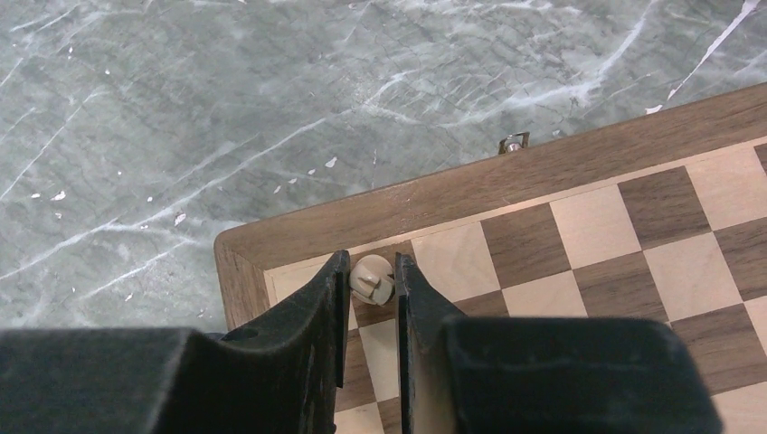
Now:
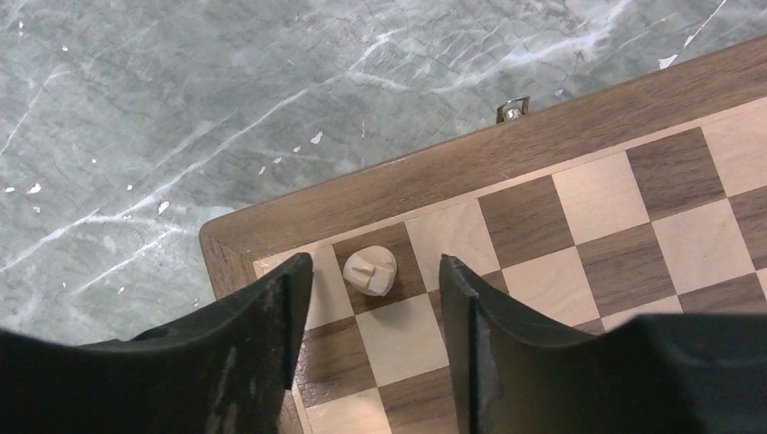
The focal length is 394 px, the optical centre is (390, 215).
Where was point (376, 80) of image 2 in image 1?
[389, 113]
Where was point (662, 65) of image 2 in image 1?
[648, 112]
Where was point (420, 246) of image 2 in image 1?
[424, 263]
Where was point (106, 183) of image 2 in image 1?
[128, 193]
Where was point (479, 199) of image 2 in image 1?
[482, 222]
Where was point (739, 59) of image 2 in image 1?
[716, 109]
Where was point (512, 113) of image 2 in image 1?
[513, 147]
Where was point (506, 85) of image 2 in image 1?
[507, 124]
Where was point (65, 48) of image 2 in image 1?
[107, 71]
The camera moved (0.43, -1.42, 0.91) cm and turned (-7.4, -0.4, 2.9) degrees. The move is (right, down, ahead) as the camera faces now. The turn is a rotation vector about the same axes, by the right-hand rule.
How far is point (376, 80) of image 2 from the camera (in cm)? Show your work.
Match in image 1: (389, 113)
Lens distortion: small
Corrected for the turn = (389, 113) rotated by (7.4, 0.4, -2.9) degrees = (385, 57)
Parallax in y = 57 - 80 = -23 px
Pixels from centre = 57 - 215 = -158 px
Depth = (focal length · move down - pixels from centre · move ahead) / parallax = (394 · (-1.42) - (-158) · 0.91) / (-23) = (-559.48 - (-143.78)) / (-23) = -415.7 / (-23) = 18.1 cm
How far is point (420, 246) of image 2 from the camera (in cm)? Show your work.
Match in image 1: (424, 263)
Lens distortion: small
Corrected for the turn = (424, 263) rotated by (7.4, 0.4, -2.9) degrees = (428, 210)
Parallax in y = 210 - 246 = -36 px
Pixels from centre = 210 - 215 = -5 px
Depth = (focal length · move down - pixels from centre · move ahead) / parallax = (394 · (-1.42) - (-5) · 0.91) / (-36) = (-559.48 - (-4.55)) / (-36) = -554.93 / (-36) = 15.4 cm
